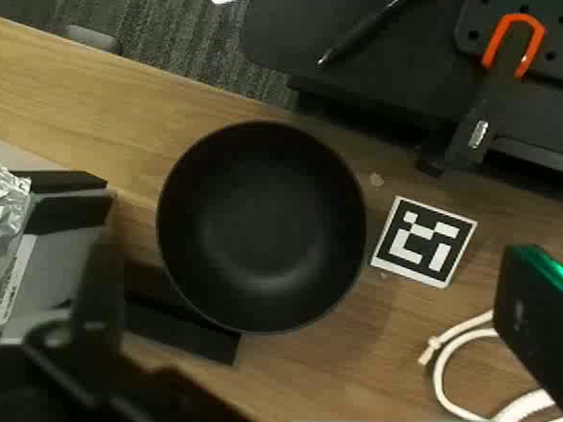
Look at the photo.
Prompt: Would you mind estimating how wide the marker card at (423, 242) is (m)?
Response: It's about 0.066 metres across.

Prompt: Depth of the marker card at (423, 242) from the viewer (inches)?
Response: Somewhere near 22.7 inches.

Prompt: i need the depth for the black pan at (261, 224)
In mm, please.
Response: Approximately 613 millimetres.

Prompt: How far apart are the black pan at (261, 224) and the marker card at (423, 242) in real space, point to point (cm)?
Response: It comes to 13.4 centimetres.

